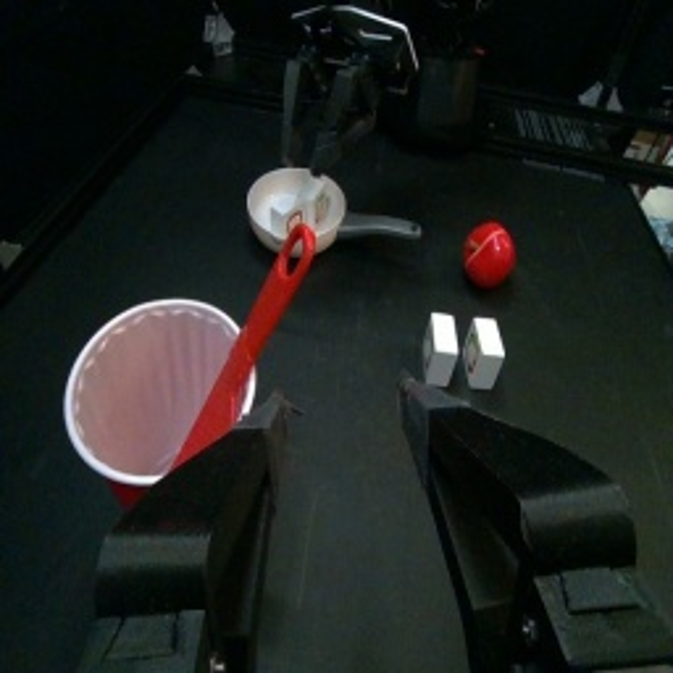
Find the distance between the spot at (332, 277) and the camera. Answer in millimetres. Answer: 472
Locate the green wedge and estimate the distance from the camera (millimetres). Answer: green wedge not visible
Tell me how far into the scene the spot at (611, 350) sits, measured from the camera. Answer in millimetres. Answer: 442
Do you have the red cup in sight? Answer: yes
